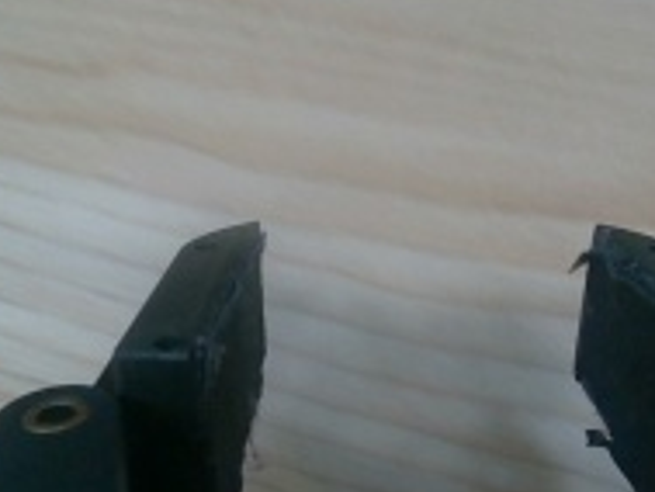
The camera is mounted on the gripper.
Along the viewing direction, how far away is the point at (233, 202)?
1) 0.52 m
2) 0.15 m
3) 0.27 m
2
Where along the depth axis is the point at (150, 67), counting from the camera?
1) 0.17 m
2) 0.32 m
1
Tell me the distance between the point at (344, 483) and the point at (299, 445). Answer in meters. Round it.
0.01 m
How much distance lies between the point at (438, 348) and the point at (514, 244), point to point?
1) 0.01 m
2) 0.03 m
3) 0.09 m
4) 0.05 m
2
